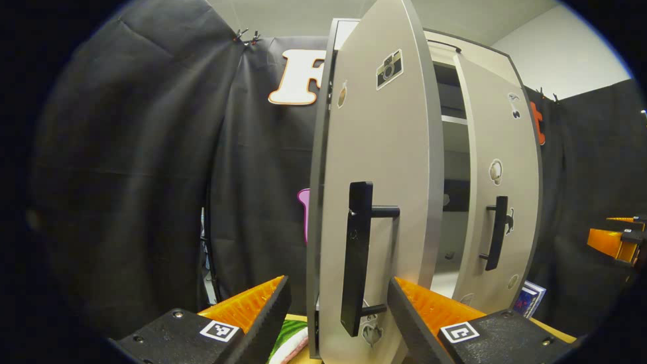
[request] Now determine: point (236, 164) or point (323, 211), which is farther from the camera?
[reply] Point (236, 164)
[request] For this photo, is point (238, 218) or point (439, 89) closer to the camera?
[reply] Point (439, 89)
[request] Compute the norm of the vector from point (439, 89) to point (236, 164). Measure in cm.
[reply] 69.9 cm
